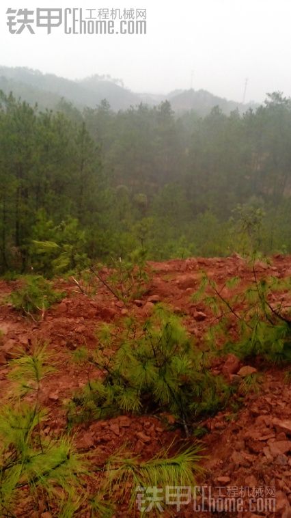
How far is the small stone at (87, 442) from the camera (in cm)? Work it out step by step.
Edge pixels: (86, 432), (86, 449)
Actual span ≈ 8.7 cm
Span in pixels = 449 − 432 = 17 px
Focal length ≈ 330 px
Depth = focal length × actual span ÷ span in pixels = 330 × 8.7 ÷ 17 = 168.9 cm
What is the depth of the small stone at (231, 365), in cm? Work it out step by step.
Edge pixels: (236, 356), (226, 375)
Actual span ≈ 14.2 cm
Span in pixels = √((236 − 226)² + (375 − 356)²) = 21 px
Depth = focal length × actual span ÷ span in pixels = 330 × 14.2 ÷ 21 = 223.1 cm
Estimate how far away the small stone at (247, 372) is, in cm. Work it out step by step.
Edge pixels: (237, 375), (256, 368)
Actual span ≈ 12.3 cm
Span in pixels = √((256 − 237)² + (375 − 368)²) = 20 px
Depth = focal length × actual span ÷ span in pixels = 330 × 12.3 ÷ 20 = 203.0 cm
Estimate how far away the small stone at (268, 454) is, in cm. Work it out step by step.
Edge pixels: (265, 446), (272, 461)
Actual span ≈ 6.9 cm
Span in pixels = √((272 − 265)² + (461 − 446)²) = 17 px
Depth = focal length × actual span ÷ span in pixels = 330 × 6.9 ÷ 17 = 133.9 cm
